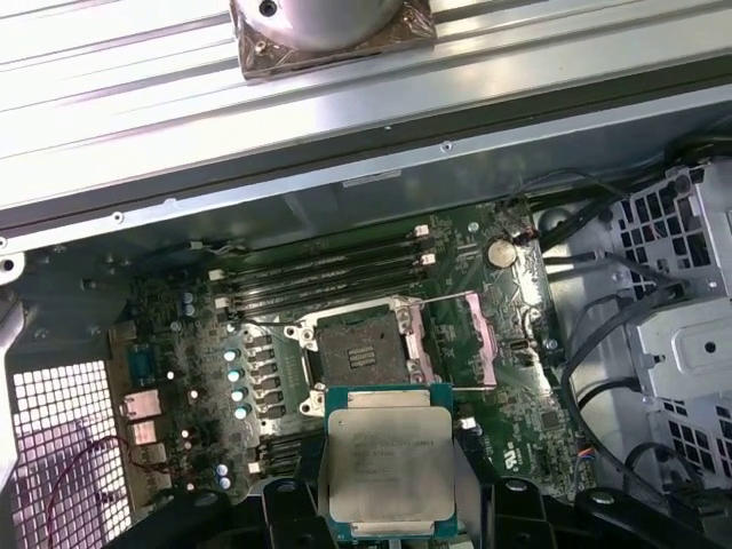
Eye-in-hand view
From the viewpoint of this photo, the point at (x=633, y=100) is 18.4 cm away.
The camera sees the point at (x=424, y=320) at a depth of 32.7 cm.
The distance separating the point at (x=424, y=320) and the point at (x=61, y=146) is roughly 32.4 cm.
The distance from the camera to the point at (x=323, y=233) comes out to 33.1 cm.
